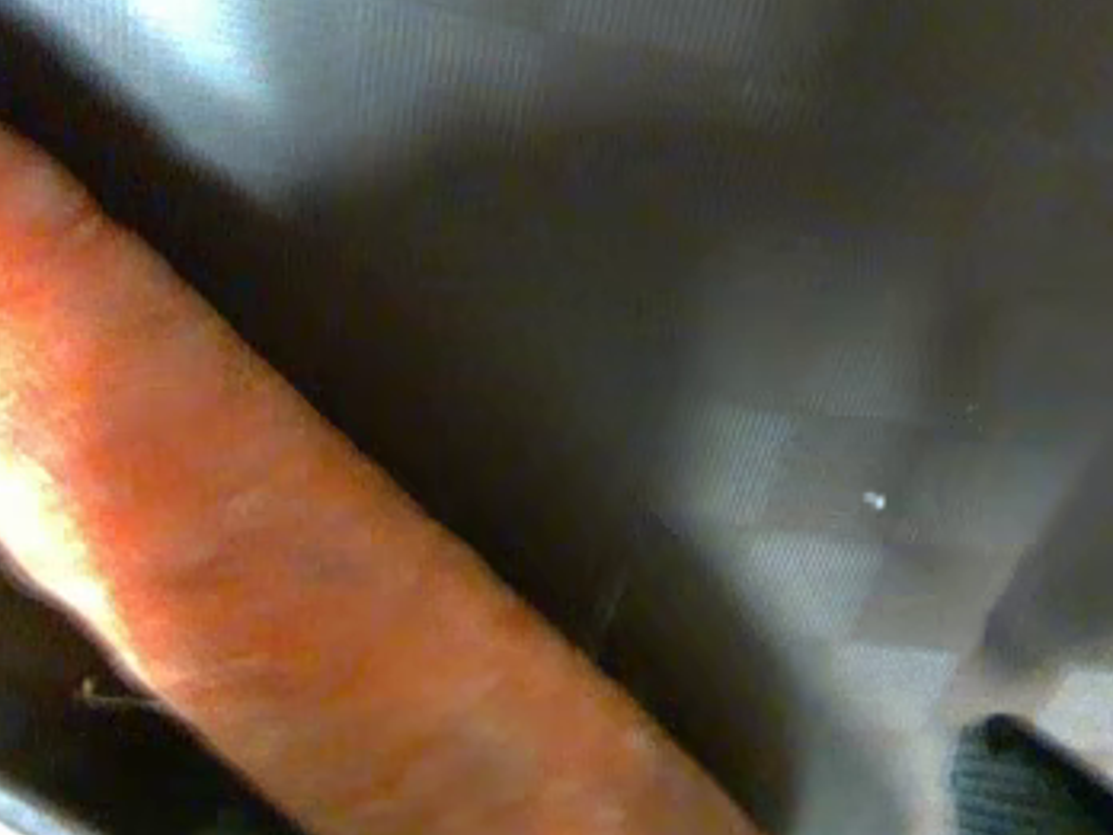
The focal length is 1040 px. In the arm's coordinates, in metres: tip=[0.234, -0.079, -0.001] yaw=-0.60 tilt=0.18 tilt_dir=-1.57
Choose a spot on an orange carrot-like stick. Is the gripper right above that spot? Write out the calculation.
Orange carrot-like stick: at (62, 391)
Going straight down, the gripper lands at: (624, 772)
Gap right in the image ≈ -0.035 m
Gap up in the image ≈ 0.046 m
Image right, in the arm's axes = (cos(yaw), sin(yaw)) = (cos(-0.60), sin(-0.60)) = (0.825, -0.565)
Image up, in the arm's axes = (-sin(yaw), cos(yaw)) = (0.565, 0.825)
Move = gap right * image right + gap up * image up = -0.035 * (0.825, -0.565) + 0.046 * (0.565, 0.825) = (-0.003, 0.058) m
New position = tip + move = (0.234, -0.079) + (-0.003, 0.058) = (0.231, -0.021) m
Length of the move = sqrt((-0.003)^2 + 0.058^2) = 0.058 m
Lined up (within 0.02 m)? 0.058 >= 0.02, so no
